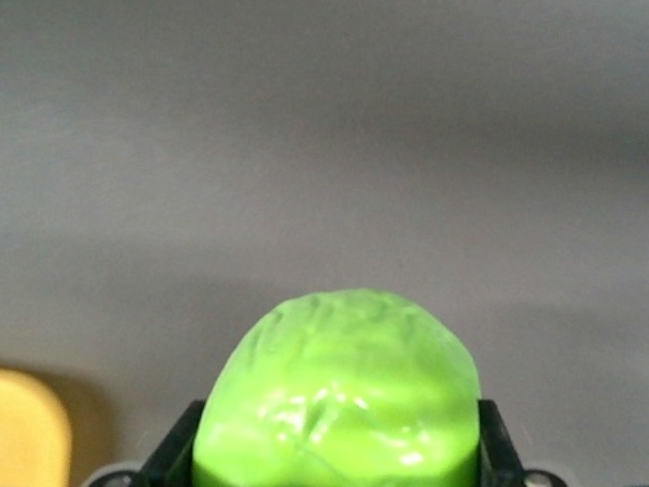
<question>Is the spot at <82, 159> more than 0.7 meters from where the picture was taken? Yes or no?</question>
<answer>No.</answer>
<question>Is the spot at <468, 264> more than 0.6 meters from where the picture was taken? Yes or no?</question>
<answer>No.</answer>
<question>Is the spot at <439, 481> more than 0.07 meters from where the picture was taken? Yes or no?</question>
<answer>Yes.</answer>
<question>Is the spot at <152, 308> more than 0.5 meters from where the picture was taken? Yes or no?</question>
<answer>No.</answer>
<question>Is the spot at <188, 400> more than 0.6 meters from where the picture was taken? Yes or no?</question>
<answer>No.</answer>
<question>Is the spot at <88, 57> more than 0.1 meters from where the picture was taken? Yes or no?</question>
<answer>Yes.</answer>
